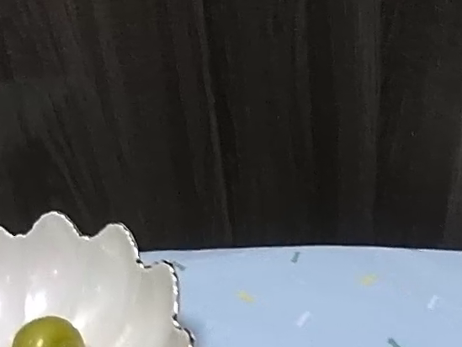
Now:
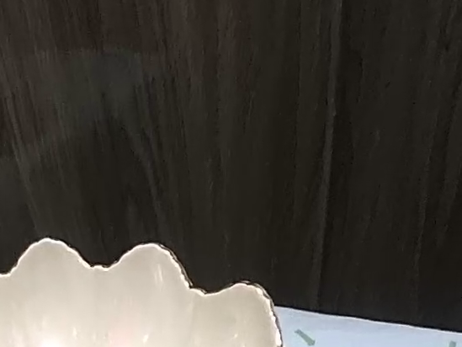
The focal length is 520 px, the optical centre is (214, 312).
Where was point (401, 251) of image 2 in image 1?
[285, 203]
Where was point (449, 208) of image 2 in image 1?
[310, 158]
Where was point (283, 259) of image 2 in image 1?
[195, 224]
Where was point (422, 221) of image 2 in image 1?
[294, 173]
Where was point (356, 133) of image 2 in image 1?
[233, 113]
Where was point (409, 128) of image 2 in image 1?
[269, 100]
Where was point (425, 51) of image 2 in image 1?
[268, 35]
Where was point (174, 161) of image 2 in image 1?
[84, 160]
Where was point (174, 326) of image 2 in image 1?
[74, 263]
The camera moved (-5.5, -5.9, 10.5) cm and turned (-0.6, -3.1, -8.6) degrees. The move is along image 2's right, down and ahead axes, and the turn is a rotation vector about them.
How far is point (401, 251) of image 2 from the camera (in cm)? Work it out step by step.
Match in image 1: (285, 203)
Lens distortion: too large to triangulate
Depth by eye ≈ 51.6 cm
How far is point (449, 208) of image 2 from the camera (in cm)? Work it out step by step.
Match in image 1: (310, 158)
Lens distortion: too large to triangulate
Depth by eye ≈ 43.2 cm
